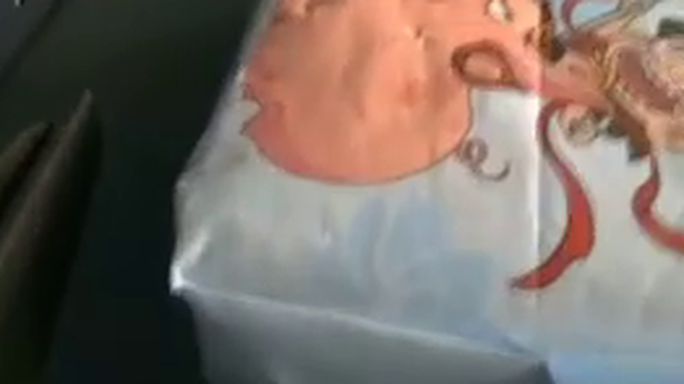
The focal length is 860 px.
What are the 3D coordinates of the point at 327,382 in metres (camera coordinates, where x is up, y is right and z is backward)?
(-0.017, -0.001, -0.078)

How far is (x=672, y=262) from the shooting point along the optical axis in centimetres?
7.4

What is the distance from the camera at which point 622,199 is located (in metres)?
0.078

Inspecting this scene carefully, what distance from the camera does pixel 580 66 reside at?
8.8 centimetres

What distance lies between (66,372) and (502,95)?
0.431 ft

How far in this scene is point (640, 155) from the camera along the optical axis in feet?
0.265

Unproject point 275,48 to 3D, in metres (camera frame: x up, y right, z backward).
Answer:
(0.016, -0.007, -0.093)

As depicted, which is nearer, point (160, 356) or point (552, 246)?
point (552, 246)

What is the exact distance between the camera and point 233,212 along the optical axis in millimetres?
79

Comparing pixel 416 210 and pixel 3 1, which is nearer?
pixel 416 210

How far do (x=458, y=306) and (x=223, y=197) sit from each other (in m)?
0.025

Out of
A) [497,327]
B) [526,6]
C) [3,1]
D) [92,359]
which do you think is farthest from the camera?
[3,1]

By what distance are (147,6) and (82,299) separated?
0.373ft

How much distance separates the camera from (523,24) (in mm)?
92

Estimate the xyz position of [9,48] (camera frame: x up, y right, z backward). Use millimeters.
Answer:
(41, -95, -244)

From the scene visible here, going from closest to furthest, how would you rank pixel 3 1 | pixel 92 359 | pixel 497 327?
pixel 497 327 → pixel 92 359 → pixel 3 1

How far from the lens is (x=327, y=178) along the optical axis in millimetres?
81

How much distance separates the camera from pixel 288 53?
9.2 centimetres

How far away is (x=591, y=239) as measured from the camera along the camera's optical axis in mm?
75

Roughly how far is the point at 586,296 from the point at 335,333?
0.071ft

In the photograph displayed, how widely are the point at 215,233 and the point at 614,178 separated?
3.8cm

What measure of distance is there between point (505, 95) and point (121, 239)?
0.465 ft
